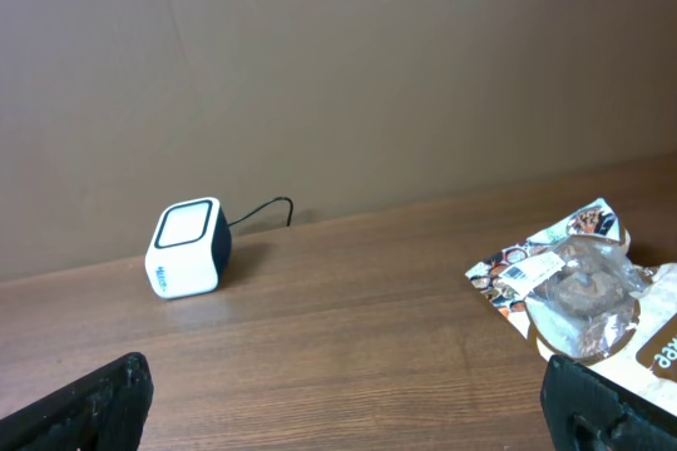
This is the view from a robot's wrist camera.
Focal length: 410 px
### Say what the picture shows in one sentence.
The picture shows an open black gripper over a wooden table with a small white cube-shaped device on the left and a printed plastic packet on the right.

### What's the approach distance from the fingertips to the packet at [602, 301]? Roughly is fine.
Estimated 19 centimetres.

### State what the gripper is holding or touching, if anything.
Nothing; the gripper is empty.

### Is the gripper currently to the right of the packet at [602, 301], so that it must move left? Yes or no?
no

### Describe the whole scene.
A brown wood-grain tabletop stands against a plain beige-grey wall. Toward the back left is a small white and dark cube-shaped device with a black cable, and on the right lies a printed plastic packet with a clear window, partly cut off by the edge of the photo. Two black gripper fingers reach in from the lower corners.

